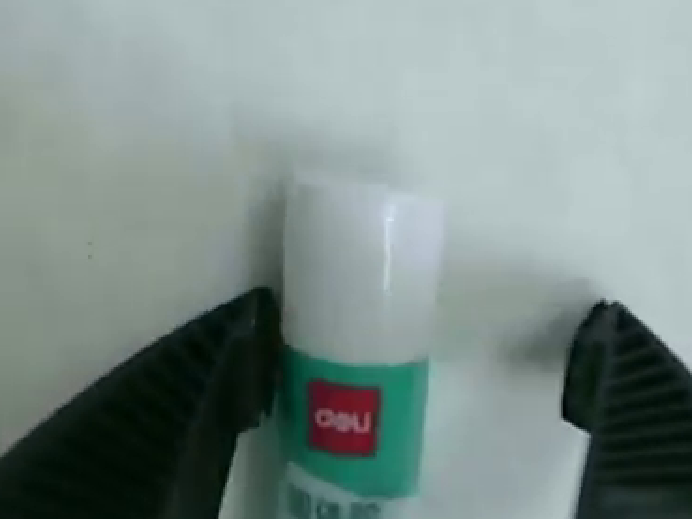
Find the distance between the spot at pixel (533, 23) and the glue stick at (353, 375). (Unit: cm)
About 5 centimeters.
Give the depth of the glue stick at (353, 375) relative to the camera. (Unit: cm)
About 10 centimeters.
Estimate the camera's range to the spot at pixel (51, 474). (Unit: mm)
About 93 millimeters.
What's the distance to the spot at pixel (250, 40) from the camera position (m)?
About 0.11 meters.
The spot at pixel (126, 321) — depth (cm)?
About 12 centimeters.
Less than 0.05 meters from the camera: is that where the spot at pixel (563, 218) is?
No.
